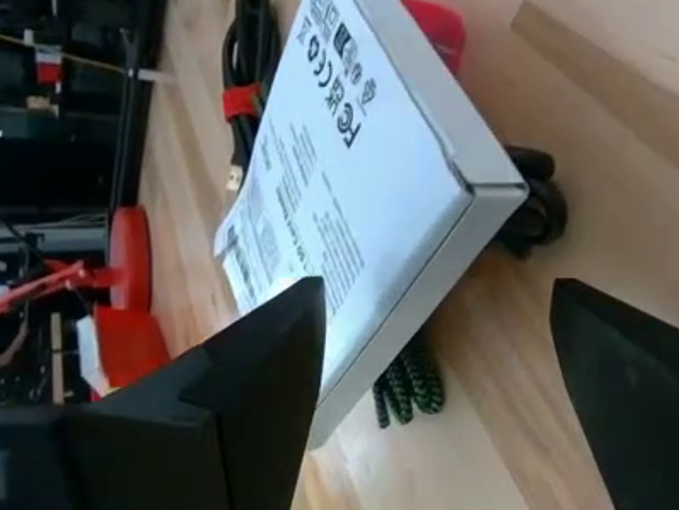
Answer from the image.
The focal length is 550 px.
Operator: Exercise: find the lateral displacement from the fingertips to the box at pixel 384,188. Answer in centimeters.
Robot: My estimate is 1.1 centimeters left.
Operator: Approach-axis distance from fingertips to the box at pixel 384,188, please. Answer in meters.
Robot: The box at pixel 384,188 is 0.010 meters ahead.
